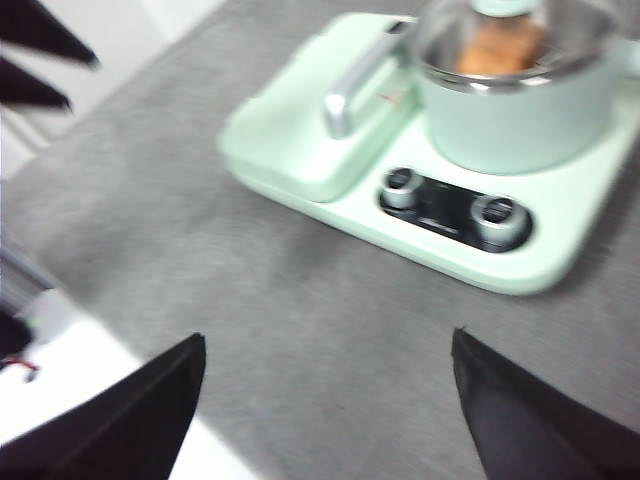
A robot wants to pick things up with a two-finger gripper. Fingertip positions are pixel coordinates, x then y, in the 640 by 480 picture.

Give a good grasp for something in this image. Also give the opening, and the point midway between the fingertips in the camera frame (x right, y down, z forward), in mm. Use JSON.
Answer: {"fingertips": [[373, 177], [437, 204]], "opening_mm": 70, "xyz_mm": [66, -42, 391]}

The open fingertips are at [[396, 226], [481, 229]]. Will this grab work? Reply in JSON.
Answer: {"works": false, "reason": "finger_hits_object"}

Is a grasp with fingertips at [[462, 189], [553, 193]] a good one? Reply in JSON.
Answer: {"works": false, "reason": "misses"}

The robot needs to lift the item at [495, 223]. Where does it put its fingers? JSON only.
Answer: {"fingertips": [[459, 226], [540, 222]]}

